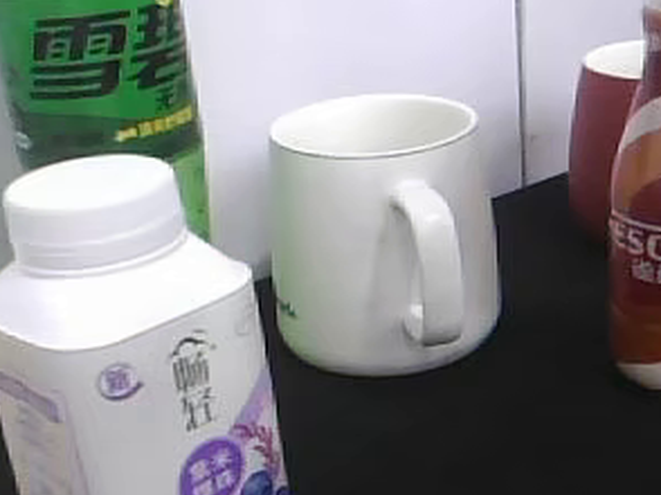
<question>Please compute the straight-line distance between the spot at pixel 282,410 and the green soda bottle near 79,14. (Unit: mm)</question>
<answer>144</answer>
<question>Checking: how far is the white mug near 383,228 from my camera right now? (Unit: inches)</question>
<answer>15.2</answer>
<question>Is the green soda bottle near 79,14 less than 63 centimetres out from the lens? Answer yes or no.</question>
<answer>yes</answer>
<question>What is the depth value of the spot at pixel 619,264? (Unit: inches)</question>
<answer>14.6</answer>
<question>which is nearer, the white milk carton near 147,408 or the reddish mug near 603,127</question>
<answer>white milk carton</answer>
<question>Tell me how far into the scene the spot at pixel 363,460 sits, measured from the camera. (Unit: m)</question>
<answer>0.349</answer>
